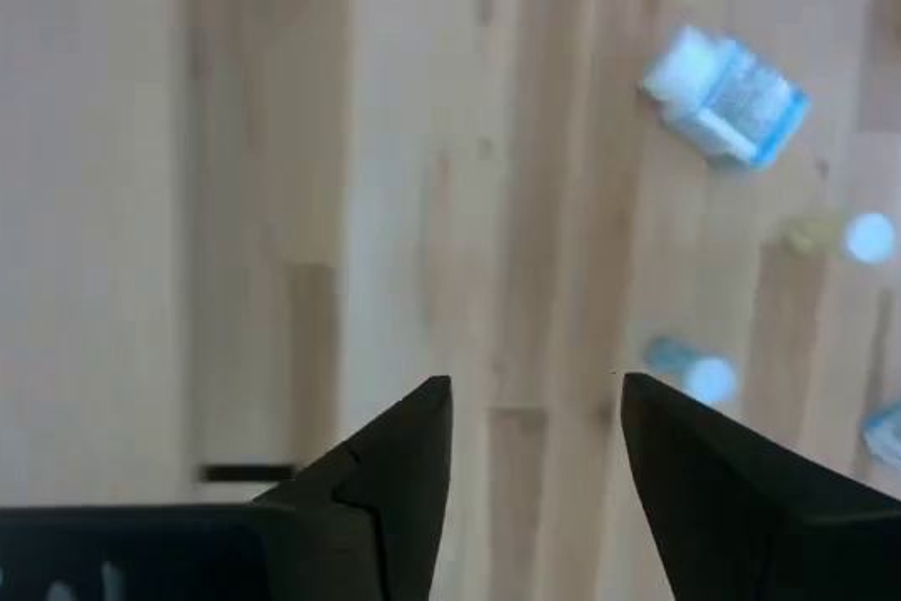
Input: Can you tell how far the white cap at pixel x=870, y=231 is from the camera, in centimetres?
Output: Its depth is about 28.6 cm.
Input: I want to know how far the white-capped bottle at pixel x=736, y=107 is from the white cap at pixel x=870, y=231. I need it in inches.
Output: It comes to 3.8 in.
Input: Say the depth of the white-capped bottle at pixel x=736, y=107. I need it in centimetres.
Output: About 29.1 cm.
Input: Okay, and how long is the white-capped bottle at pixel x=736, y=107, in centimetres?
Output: Roughly 8.2 cm.
